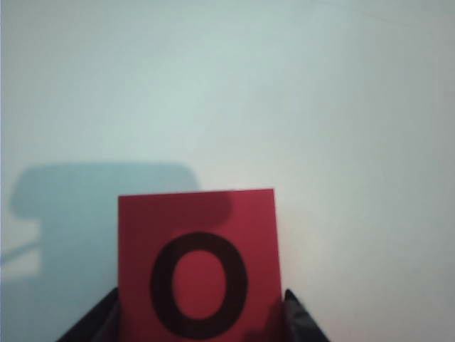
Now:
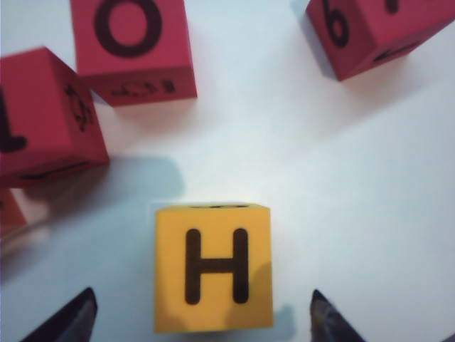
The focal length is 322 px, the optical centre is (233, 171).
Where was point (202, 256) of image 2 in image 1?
out of view
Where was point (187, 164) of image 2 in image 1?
out of view
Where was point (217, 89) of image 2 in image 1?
out of view
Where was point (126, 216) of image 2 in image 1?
out of view
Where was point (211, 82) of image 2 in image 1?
out of view
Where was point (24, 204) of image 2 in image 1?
out of view
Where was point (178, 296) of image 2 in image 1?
out of view
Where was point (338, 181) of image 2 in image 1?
out of view
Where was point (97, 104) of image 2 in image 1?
out of view
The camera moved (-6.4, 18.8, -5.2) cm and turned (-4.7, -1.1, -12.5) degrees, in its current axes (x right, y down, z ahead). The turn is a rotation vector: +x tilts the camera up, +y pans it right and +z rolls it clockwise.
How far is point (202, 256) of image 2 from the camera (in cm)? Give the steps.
Match in image 1: out of view, so can't triangulate
Estimated depth ~ 13.5 cm
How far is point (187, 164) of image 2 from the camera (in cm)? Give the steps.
Match in image 1: out of view, so can't triangulate
Estimated depth ~ 18.9 cm
